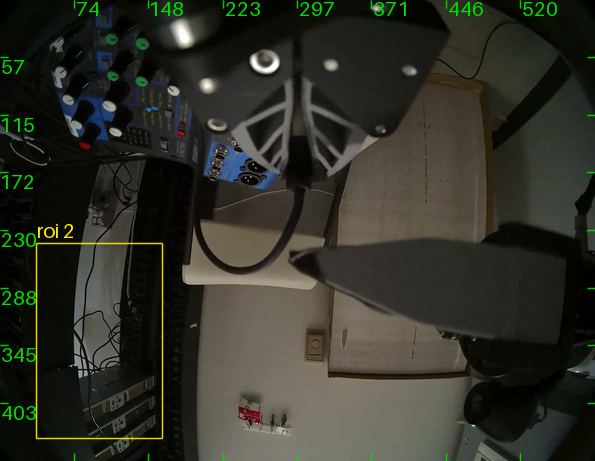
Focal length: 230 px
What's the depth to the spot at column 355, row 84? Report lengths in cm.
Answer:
5.8
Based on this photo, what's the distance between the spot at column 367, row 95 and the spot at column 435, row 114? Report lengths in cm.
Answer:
105.1
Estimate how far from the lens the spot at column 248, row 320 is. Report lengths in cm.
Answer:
100.4
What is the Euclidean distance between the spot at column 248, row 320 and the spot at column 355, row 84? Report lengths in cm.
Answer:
106.9
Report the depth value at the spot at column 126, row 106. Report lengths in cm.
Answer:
13.5
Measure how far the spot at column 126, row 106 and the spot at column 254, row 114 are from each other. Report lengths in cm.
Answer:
13.6
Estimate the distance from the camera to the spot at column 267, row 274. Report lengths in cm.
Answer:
78.6
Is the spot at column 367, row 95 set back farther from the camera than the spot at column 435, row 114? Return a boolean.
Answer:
False
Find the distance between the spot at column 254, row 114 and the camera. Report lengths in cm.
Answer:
7.2
